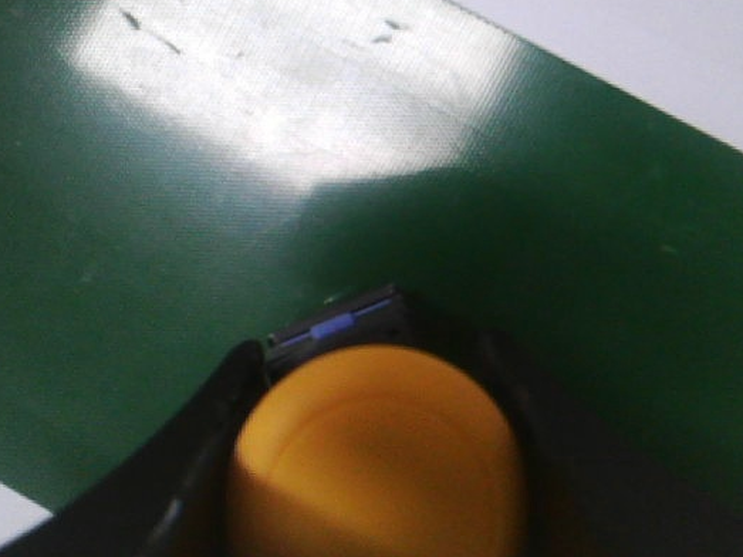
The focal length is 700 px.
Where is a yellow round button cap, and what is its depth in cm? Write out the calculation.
Pixel: (377, 452)
Edge pixels: (235, 451), (517, 451)
Size in the image = 517 − 235 = 282 px
Real size ≈ 3.5 cm
Distance from the camera = focal length × real size ÷ size in the image = 700 × 3.5 ÷ 282 = 8.7 cm
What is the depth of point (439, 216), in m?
0.160
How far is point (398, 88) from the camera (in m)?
0.160
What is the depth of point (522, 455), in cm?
8.8
